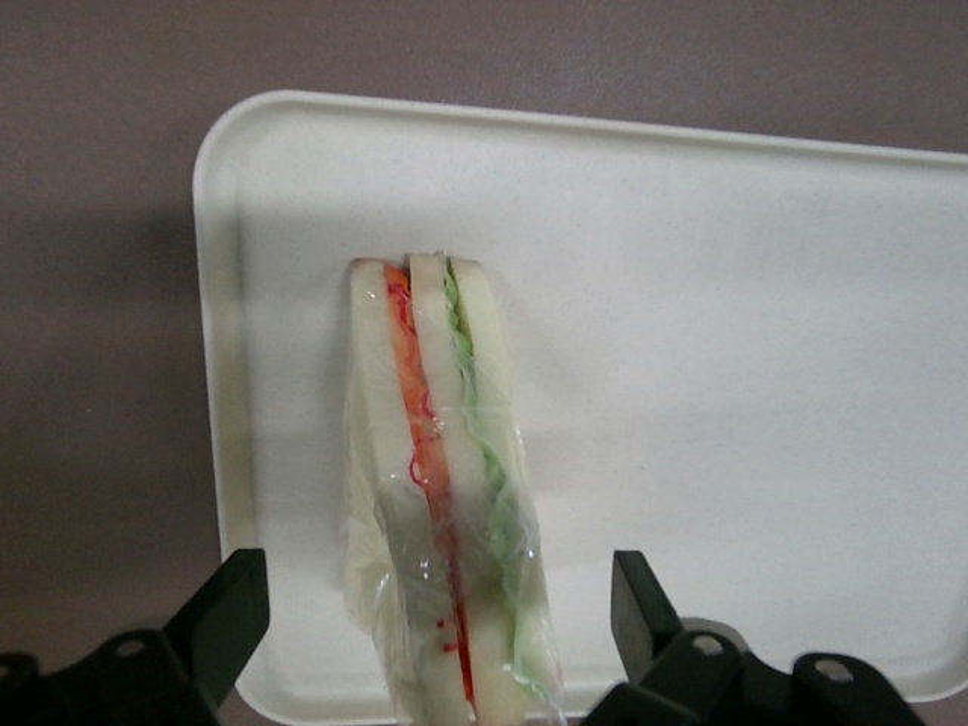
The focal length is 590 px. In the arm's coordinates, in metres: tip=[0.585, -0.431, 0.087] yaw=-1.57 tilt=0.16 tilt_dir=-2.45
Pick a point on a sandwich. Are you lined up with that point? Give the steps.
Sandwich: pixel (439, 499)
Spot straight below the gripper: (444, 558)
Gap right in the picture ≈ -0.001 m
Gap up in the picture ≈ 0.021 m
Picture right, in the arm's axes = (cos(yaw), sin(yaw)) = (cos(-1.57), sin(-1.57)) = (0.001, -1.000)
Picture up, in the arm's axes = (-sin(yaw), cos(yaw)) = (1.000, 0.001)
Move = gap right × picture right + gap up × picture up = -0.001 × (0.001, -1.000) + 0.021 × (1.000, 0.001) = (0.021, 0.001) m
Target = tip + move = (0.585, -0.431) + (0.021, 0.001) = (0.606, -0.430) m
Length of the move = √(0.021² + 0.001²) = 0.021 m
Lined up (within 0.02 m)? 0.021 ≥ 0.02, so no
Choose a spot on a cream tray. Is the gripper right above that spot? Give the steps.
Cream tray: pixel (726, 304)
Spot straight below the gripper: (444, 558)
Gap right in the picture ≈ 0.120 m
Gap up in the picture ≈ 0.054 m
Picture right, in the arm's axes = (cos(yaw), sin(yaw)) = (cos(-1.57), sin(-1.57)) = (0.001, -1.000)
Picture up, in the arm's axes = (-sin(yaw), cos(yaw)) = (1.000, 0.001)
Move = gap right × picture right + gap up × picture up = 0.120 × (0.001, -1.000) + 0.054 × (1.000, 0.001) = (0.054, -0.120) m
Target = tip + move = (0.585, -0.431) + (0.054, -0.120) = (0.639, -0.551) m
Length of the move = √(0.054² + (-0.120)²) = 0.132 m
Lined up (within 0.02 m)? 0.132 ≥ 0.02, so no
